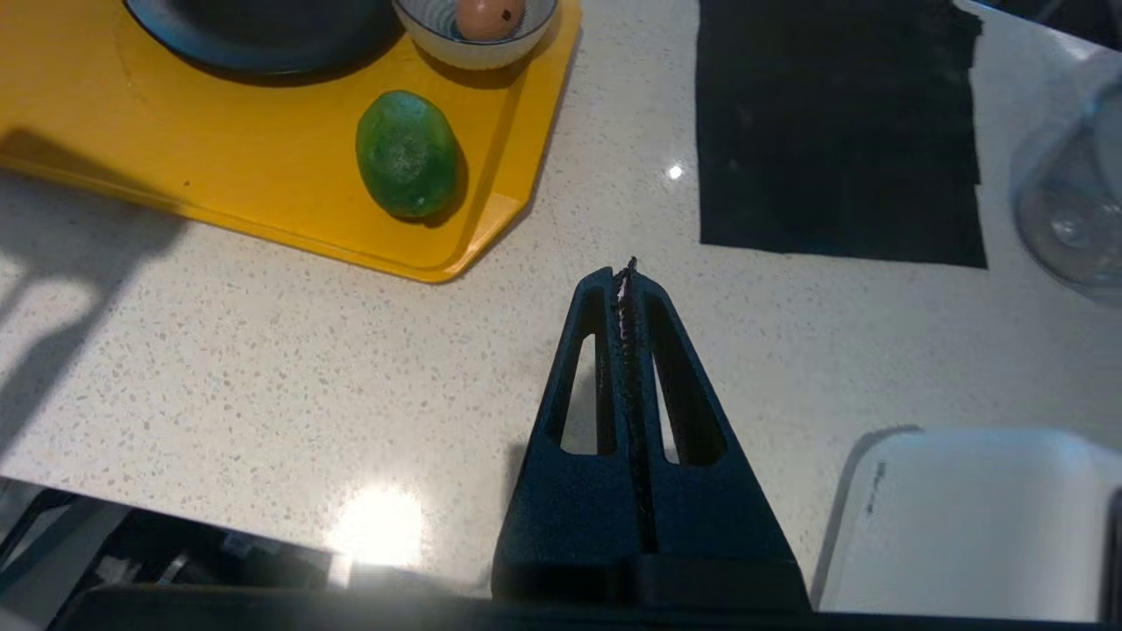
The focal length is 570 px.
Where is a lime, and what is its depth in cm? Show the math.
Location: (408, 152)
Endpoints: (409, 92), (409, 222)
Span in pixels = 222 - 92 = 130 px
True span: about 7.9 cm
Distance from the camera = focal length * true span / span in pixels = 570 * 7.9 / 130 = 34.6 cm
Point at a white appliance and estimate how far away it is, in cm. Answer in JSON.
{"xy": [973, 526], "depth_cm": 26.3}
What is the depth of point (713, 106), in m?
0.454
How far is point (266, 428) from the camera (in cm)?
33.6
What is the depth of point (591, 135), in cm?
42.9
